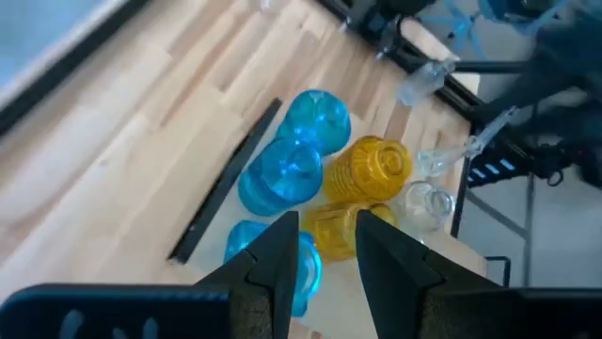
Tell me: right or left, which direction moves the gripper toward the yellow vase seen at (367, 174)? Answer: Right
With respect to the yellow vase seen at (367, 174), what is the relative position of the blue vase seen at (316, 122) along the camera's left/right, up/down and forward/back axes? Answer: Left by 53 mm; up by 49 mm; back by 23 mm
